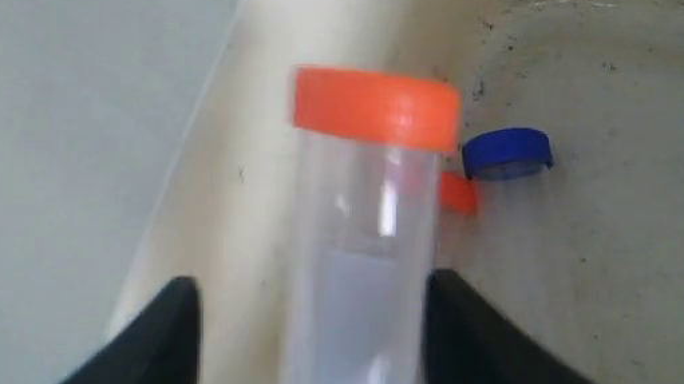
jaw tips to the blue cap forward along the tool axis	15.0 cm
